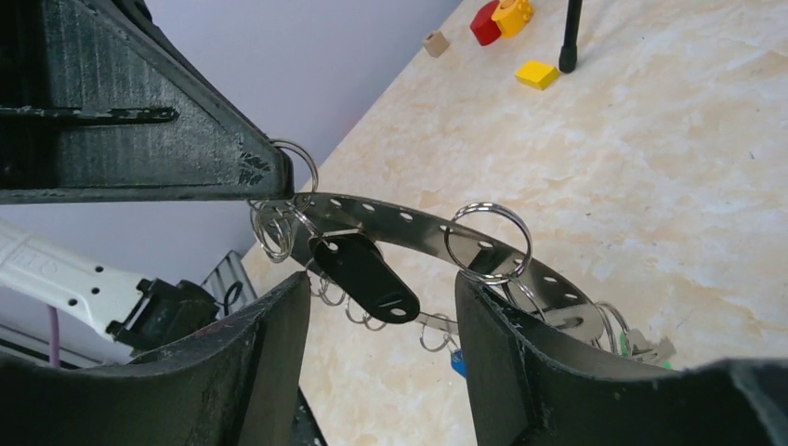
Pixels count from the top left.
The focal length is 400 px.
Distance of the yellow block near (537, 73) from the gripper fingertips (inches)?
15.5
